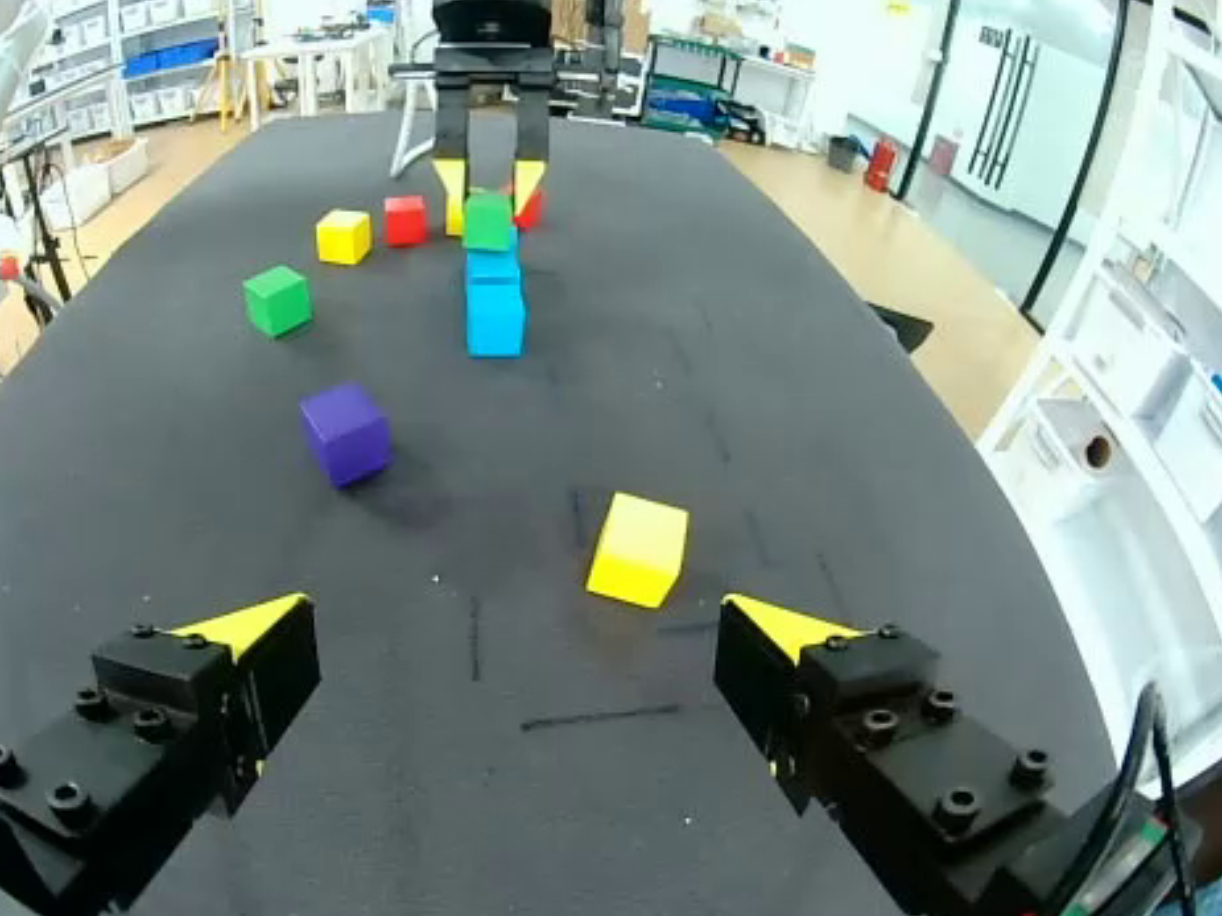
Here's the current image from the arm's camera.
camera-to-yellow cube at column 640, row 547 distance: 19 cm
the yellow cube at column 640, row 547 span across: 3 cm
